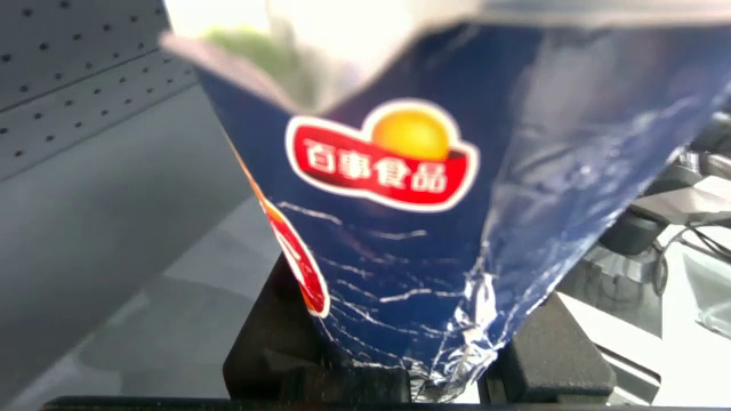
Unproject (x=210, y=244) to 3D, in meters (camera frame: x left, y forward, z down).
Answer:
(0.128, 0.304, 0.027)

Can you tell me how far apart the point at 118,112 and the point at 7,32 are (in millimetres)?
108

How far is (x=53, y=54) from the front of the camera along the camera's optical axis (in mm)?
274

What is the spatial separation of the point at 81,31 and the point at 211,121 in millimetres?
127

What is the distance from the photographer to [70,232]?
0.281 metres

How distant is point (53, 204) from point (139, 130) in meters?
0.104

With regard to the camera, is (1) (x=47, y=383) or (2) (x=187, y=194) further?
(2) (x=187, y=194)

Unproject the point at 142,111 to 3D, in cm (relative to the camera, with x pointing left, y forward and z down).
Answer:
(22.7, 37.2, -10.2)

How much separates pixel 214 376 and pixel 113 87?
26.9 cm

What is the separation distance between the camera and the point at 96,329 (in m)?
0.246

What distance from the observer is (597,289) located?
447 mm

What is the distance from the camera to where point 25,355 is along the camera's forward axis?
8.96 inches

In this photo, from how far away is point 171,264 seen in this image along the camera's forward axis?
0.287m

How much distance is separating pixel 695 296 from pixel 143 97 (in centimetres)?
67.5

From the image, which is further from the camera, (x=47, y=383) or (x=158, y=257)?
(x=158, y=257)

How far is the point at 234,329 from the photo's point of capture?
0.265 metres

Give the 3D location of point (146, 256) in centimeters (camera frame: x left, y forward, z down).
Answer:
(17.0, 28.6, 3.4)

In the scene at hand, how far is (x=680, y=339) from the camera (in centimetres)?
41.7

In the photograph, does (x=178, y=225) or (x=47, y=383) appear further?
(x=178, y=225)

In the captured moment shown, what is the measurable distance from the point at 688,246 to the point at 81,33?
74.2 centimetres

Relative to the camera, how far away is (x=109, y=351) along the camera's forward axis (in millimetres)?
238
